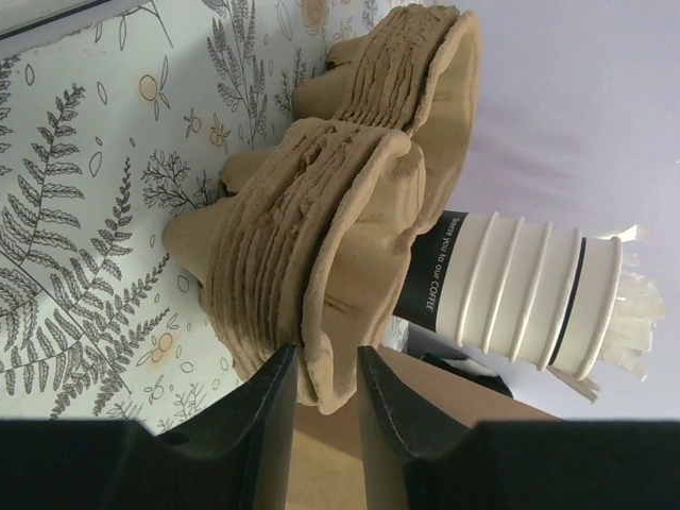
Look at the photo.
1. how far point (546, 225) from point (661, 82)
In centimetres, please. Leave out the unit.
22.7
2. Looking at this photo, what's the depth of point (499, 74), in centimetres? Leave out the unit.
43.1
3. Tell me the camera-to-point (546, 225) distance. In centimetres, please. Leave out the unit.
26.8
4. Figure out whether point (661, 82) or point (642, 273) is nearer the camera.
point (661, 82)
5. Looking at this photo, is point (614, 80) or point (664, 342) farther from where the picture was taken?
point (664, 342)
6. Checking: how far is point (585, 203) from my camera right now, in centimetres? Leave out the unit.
48.0
